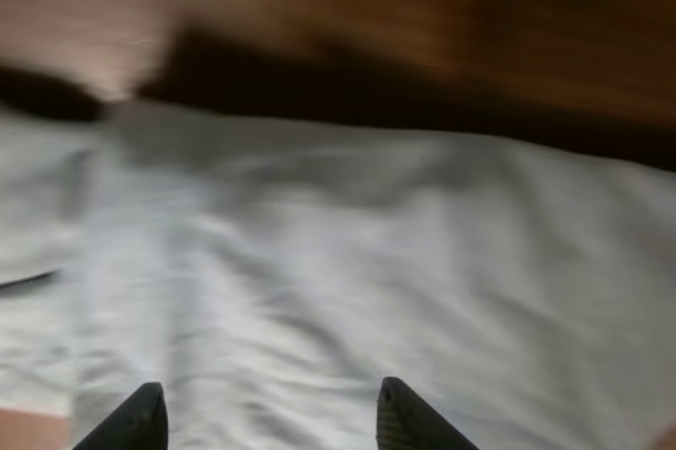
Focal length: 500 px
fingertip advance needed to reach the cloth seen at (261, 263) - 0.049 metres
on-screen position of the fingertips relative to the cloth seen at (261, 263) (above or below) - below
